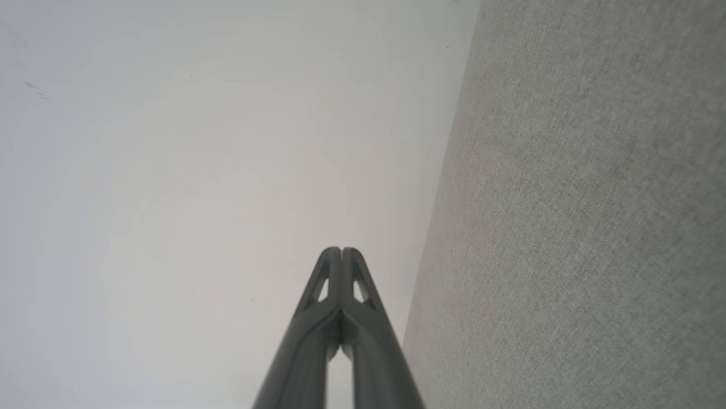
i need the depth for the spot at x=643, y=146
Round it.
14 centimetres.
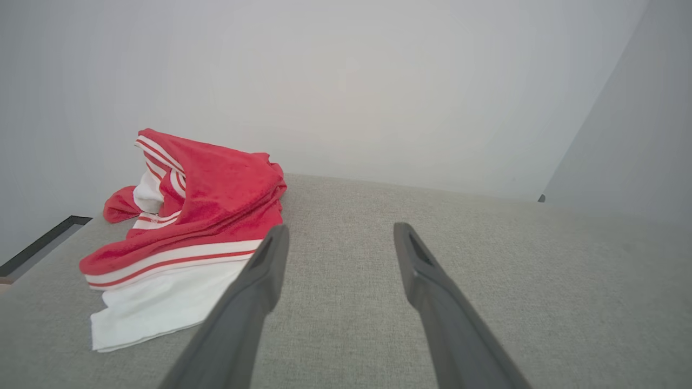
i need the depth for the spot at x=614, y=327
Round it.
24 centimetres.
